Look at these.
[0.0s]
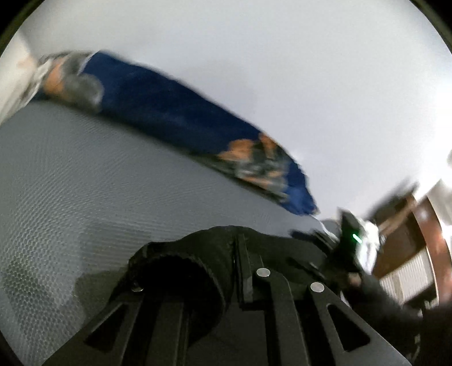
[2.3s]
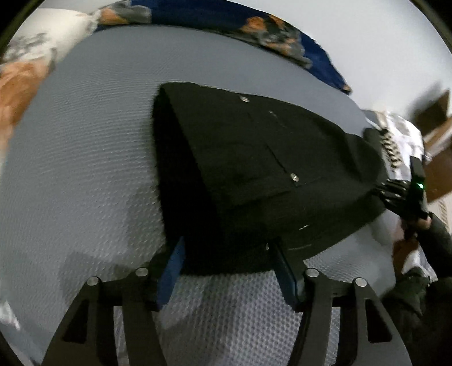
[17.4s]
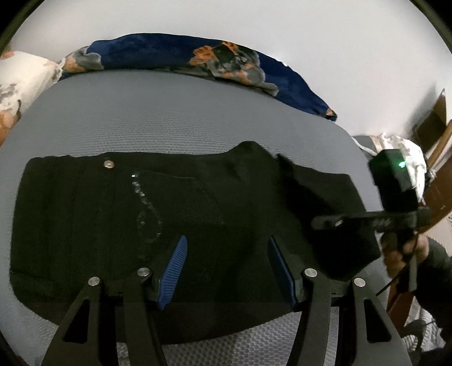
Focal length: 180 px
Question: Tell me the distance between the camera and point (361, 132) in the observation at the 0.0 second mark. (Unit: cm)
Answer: ~49.0 cm.

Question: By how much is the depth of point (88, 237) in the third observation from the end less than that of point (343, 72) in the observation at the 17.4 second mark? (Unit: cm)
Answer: 38.9 cm.

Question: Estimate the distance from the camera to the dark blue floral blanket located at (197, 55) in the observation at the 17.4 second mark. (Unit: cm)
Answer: ~37.6 cm.

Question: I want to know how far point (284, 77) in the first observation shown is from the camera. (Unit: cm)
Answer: ~33.9 cm.

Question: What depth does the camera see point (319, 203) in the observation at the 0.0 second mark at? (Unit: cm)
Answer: ~80.8 cm.

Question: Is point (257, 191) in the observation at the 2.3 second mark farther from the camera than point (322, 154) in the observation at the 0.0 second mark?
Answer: No.

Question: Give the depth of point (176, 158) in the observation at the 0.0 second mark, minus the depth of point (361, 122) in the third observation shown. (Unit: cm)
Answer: -44.6 cm.

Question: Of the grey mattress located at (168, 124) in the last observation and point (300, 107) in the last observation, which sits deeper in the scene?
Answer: Point (300, 107) in the last observation.

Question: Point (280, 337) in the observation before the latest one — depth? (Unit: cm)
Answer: ~12.9 cm.

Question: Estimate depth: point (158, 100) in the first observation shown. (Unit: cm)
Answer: ~23.6 cm.

